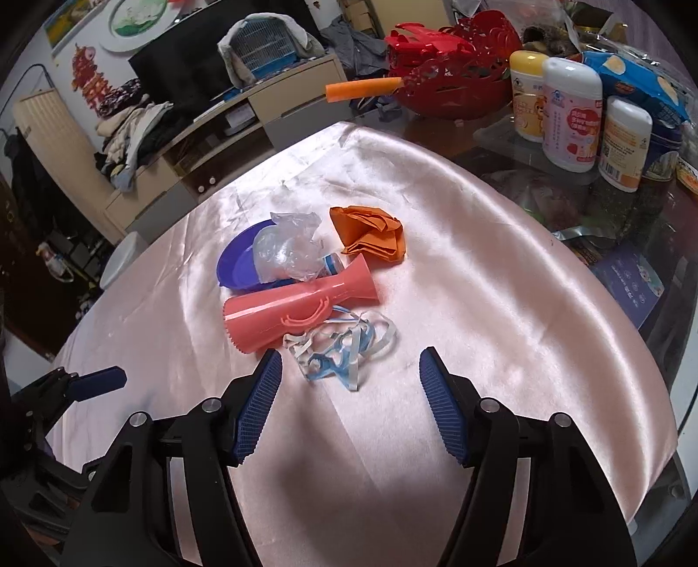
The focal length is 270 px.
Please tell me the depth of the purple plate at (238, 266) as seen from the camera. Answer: 225 millimetres
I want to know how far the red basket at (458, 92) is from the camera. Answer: 218 millimetres
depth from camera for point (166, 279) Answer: 272 millimetres
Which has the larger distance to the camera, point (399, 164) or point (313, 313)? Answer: point (399, 164)
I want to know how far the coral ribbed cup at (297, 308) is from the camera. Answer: 148 millimetres
